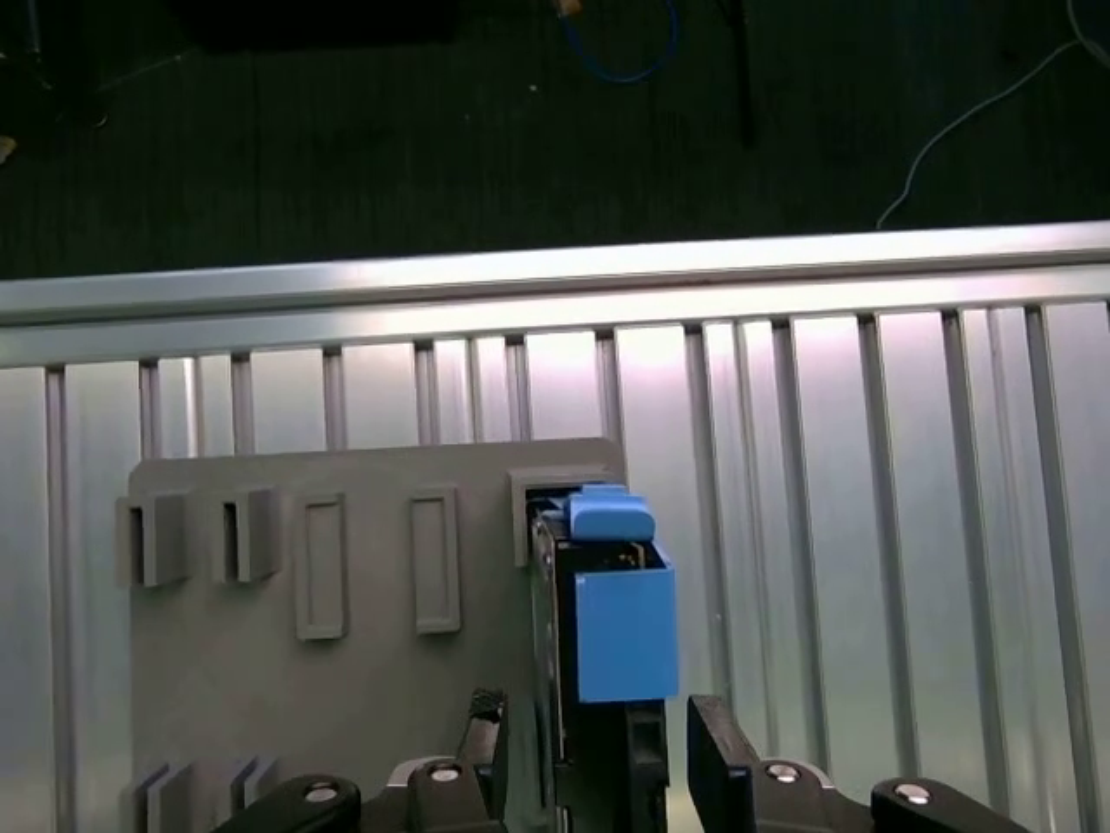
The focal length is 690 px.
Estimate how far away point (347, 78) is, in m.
1.111
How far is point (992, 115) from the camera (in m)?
1.178
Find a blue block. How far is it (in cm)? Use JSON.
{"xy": [626, 623], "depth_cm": 13.9}
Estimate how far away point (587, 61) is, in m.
1.144
